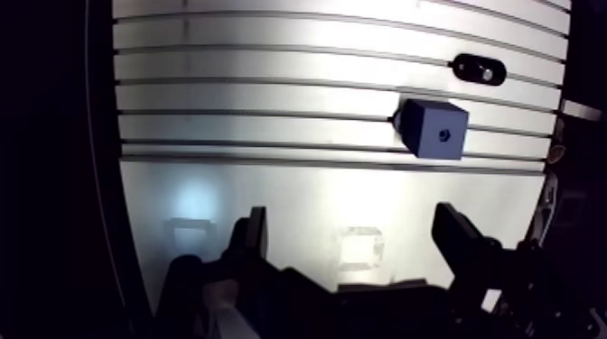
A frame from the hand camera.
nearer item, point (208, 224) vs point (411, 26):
point (411, 26)
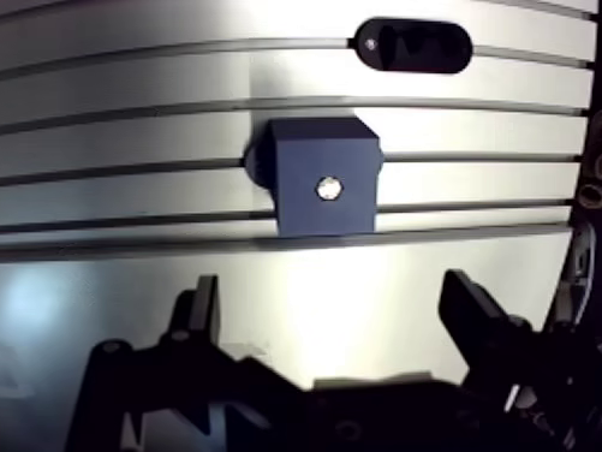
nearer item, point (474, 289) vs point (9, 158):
point (474, 289)
